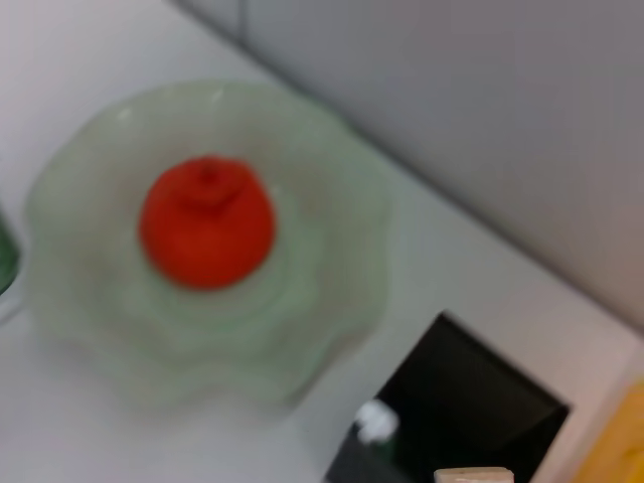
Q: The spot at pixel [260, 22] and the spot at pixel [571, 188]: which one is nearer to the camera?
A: the spot at pixel [571, 188]
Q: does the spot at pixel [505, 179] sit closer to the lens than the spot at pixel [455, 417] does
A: no
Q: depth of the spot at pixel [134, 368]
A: approximately 36.8 cm
